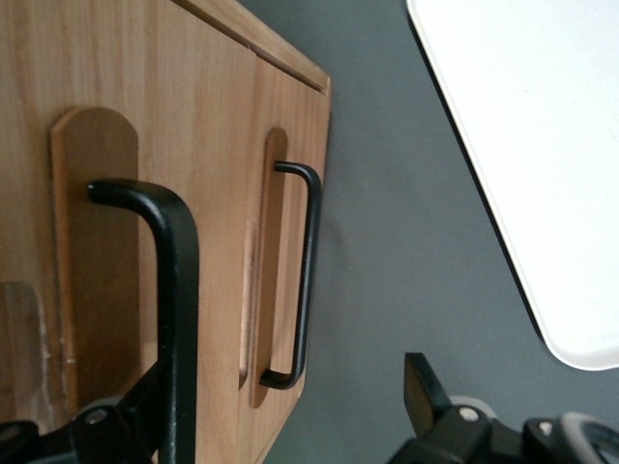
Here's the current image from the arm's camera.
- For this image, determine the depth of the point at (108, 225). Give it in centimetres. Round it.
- 13 cm
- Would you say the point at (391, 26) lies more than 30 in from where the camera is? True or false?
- False
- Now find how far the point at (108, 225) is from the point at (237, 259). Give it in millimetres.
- 105 mm
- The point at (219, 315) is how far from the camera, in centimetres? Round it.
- 22 cm
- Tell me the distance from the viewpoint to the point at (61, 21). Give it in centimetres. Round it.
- 11 cm
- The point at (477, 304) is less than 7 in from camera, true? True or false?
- False
